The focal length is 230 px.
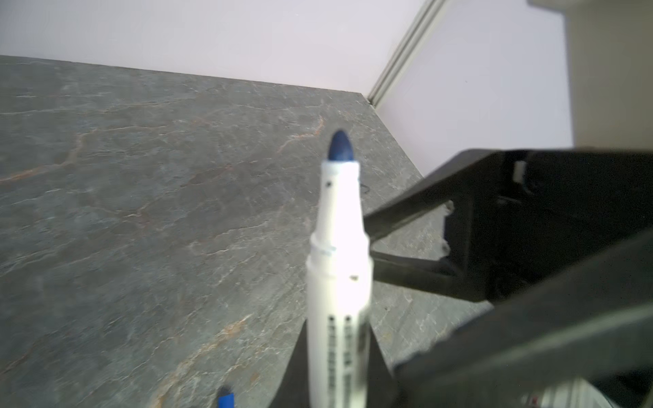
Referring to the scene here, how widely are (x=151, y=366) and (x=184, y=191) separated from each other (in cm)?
17.9

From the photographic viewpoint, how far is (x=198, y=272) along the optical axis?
258 millimetres

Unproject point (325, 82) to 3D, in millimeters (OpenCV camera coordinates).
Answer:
(-15, -286, 594)

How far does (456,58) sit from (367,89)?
243 millimetres

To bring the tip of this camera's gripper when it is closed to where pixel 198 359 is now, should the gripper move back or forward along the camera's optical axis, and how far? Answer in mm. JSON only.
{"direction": "forward", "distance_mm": 126}

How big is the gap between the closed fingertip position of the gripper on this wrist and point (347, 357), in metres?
0.05

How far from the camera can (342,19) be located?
49.1 cm

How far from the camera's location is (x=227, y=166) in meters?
0.35

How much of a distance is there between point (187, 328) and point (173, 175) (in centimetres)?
18.0

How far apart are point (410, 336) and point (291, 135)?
1.243 feet

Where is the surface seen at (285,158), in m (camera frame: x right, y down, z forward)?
(-0.081, -0.071, 0.412)

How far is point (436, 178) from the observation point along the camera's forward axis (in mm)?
98

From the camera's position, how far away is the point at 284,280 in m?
0.30

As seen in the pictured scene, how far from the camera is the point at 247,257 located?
0.956 ft

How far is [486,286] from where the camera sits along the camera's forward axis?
0.11 metres

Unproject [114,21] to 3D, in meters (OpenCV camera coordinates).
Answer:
(-0.301, -0.232, 0.318)

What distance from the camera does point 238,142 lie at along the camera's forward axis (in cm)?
38.2

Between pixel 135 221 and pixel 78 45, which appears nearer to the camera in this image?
pixel 135 221

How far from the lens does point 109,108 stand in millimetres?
311

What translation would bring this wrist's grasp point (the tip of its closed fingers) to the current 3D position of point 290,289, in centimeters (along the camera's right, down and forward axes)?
(-5.1, 5.6, 20.0)

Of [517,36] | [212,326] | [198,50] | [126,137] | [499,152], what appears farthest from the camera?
[517,36]

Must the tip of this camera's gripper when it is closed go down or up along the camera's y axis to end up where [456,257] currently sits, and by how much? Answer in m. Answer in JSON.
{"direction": "up", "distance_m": 0.026}

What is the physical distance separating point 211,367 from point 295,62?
52.3 cm

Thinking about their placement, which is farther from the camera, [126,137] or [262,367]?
[126,137]

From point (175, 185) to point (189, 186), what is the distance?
15 mm

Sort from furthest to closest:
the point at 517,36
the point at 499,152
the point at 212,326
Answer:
the point at 517,36 > the point at 212,326 > the point at 499,152
